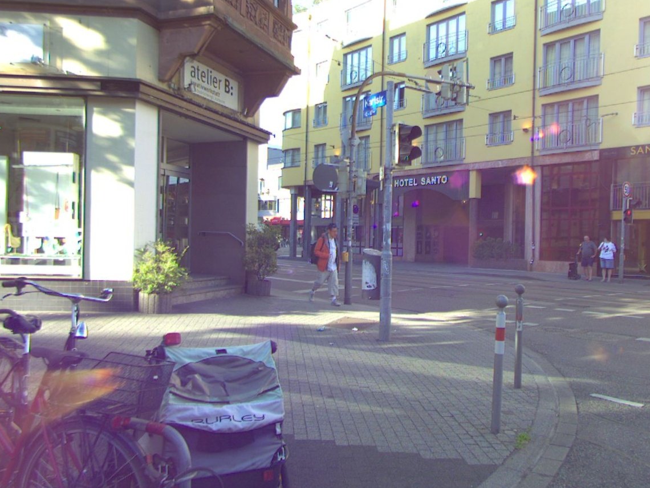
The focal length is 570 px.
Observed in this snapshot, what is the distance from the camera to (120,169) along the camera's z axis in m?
8.73

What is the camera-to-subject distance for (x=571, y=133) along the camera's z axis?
25.3m

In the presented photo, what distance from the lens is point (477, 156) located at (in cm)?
2892

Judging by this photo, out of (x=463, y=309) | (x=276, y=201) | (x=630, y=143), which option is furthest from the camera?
(x=276, y=201)

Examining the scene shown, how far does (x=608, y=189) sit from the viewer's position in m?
24.0

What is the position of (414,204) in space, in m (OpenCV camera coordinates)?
(5.69, -2.44, 35.97)

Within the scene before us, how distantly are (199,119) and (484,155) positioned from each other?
21.0 metres

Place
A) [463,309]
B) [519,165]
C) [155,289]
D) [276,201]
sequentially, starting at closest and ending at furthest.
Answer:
[155,289] → [463,309] → [519,165] → [276,201]

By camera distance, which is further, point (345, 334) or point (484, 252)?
point (484, 252)

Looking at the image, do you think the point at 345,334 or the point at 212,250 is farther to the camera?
the point at 212,250

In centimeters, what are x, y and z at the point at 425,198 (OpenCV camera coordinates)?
(644, -278, 3639)

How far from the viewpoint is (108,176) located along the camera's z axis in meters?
8.71

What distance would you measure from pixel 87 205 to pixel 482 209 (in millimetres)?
30945

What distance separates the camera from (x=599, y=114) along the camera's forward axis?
24.2 metres

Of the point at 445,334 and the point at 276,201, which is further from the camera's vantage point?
the point at 276,201

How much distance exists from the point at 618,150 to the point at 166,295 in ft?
69.9

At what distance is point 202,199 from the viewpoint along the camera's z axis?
487 inches

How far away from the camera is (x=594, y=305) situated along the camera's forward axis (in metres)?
12.4

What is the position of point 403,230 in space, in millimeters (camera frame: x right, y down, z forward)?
(5068, -796, 36544)

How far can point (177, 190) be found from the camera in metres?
13.3

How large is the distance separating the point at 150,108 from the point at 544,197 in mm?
25525

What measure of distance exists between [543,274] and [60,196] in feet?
65.5

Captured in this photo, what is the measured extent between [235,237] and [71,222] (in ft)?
12.0
